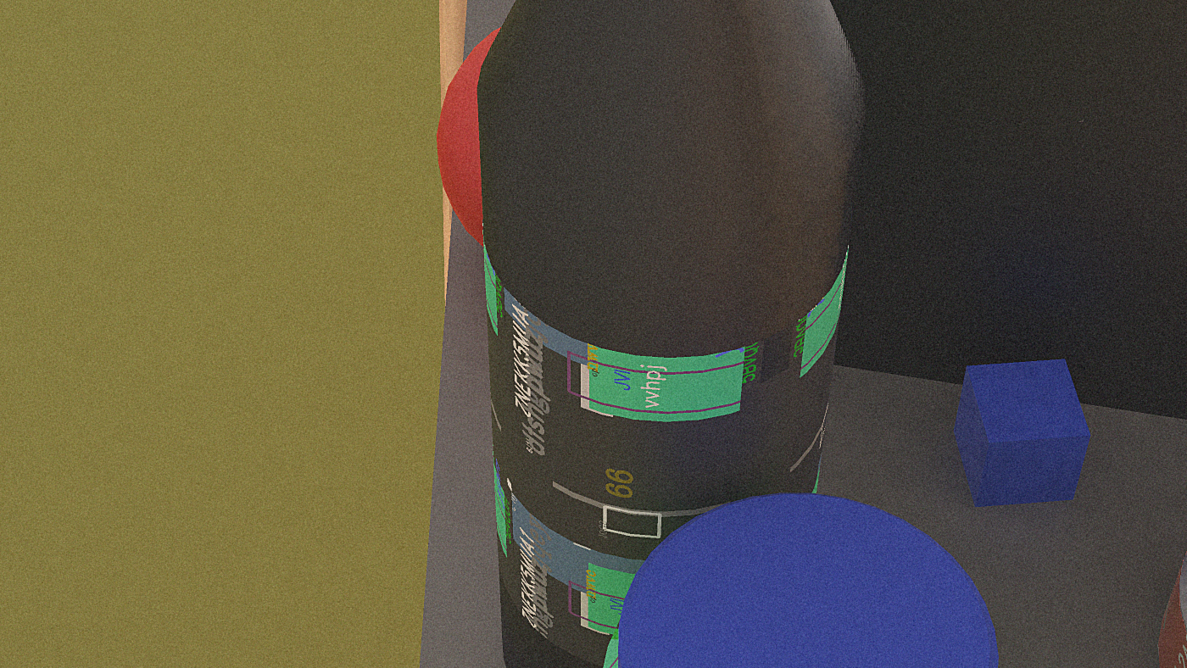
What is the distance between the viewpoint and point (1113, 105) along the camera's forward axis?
52.9cm

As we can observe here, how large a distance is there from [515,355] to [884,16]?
0.146 metres

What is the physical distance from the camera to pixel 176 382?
164.9 cm

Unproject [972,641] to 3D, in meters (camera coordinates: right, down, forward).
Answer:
(0.075, 0.061, 0.421)

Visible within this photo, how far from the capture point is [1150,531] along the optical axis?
0.577m

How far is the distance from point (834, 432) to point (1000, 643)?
0.264ft

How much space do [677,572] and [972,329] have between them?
193 millimetres

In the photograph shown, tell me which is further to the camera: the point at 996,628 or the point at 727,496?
the point at 996,628

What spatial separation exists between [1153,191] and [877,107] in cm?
7.4

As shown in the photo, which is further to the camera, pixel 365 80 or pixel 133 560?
pixel 365 80

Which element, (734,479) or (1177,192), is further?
(1177,192)

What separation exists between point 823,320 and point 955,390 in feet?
0.613

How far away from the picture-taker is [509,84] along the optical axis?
15.76 inches

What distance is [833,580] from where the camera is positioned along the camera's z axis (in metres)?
0.431

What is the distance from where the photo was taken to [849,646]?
42.0cm

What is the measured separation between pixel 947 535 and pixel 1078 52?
137 mm

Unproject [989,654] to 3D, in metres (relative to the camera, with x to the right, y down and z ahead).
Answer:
(0.078, 0.063, 0.419)

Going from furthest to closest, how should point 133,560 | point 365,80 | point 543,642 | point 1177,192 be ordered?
point 365,80 → point 133,560 → point 1177,192 → point 543,642

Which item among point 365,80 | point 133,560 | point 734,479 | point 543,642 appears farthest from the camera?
point 365,80

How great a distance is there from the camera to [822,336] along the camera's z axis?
439 mm

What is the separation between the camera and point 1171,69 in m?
0.518

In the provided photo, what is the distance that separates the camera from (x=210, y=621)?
1497mm

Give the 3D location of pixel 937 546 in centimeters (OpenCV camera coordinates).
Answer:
(7.1, 4.4, 43.7)
